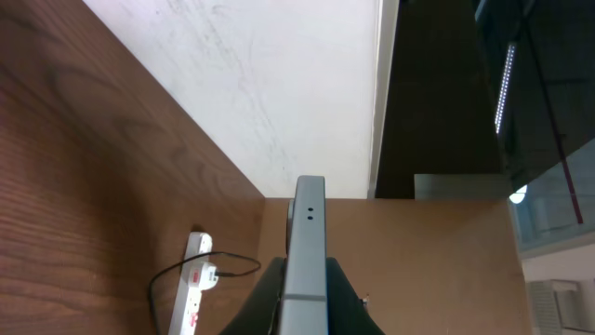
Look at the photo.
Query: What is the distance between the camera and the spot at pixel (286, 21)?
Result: 14.6 in
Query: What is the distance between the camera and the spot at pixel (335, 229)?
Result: 38.0 in
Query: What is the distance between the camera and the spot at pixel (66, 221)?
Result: 13.9 in
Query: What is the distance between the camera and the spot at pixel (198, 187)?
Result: 25.2 in
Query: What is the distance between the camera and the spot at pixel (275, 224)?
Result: 40.3 in
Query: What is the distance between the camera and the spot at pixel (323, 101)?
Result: 20.6 in
